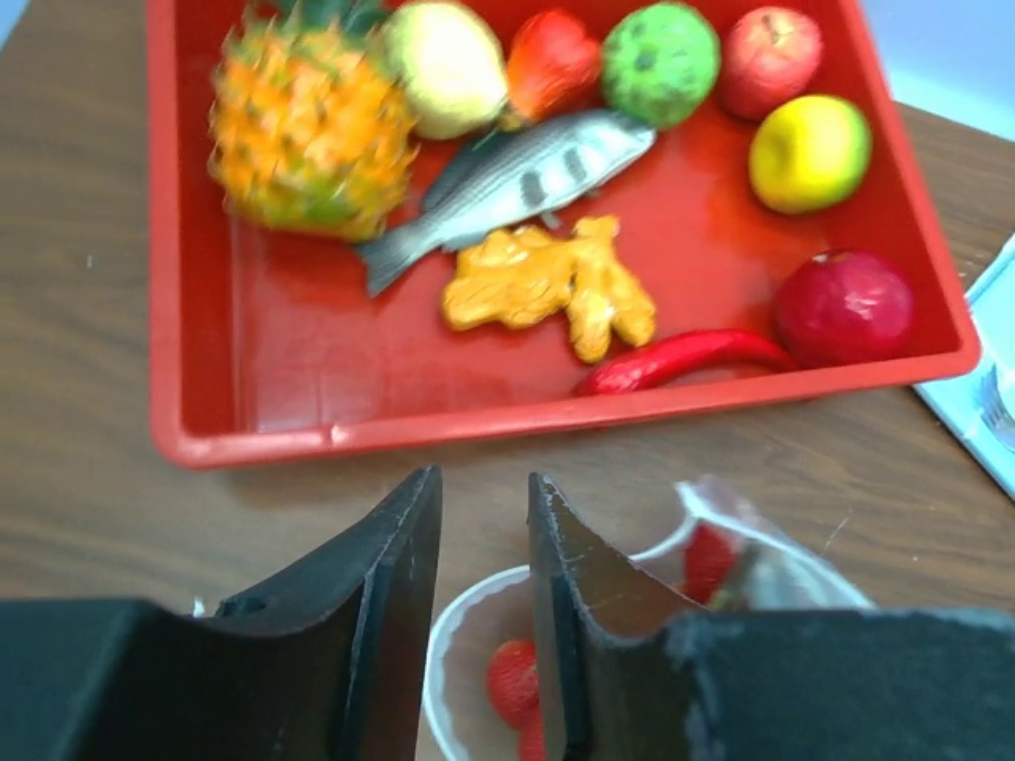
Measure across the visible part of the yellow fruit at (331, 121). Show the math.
True span ≈ 10.2 cm
Edges: (210, 121), (414, 121)
Apparent span = 414 - 210 = 204 px
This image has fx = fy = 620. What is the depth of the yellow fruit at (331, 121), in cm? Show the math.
Depth = focal length × true span / apparent span = 620 × 10.2 / 204 = 31.0 cm
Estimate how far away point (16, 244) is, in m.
0.348
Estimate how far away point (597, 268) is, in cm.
38.1
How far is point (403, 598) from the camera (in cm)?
9.6
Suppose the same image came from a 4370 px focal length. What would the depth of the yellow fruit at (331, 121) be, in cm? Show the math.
Depth = focal length × true span / apparent span = 4370 × 10.2 / 204 = 218.5 cm
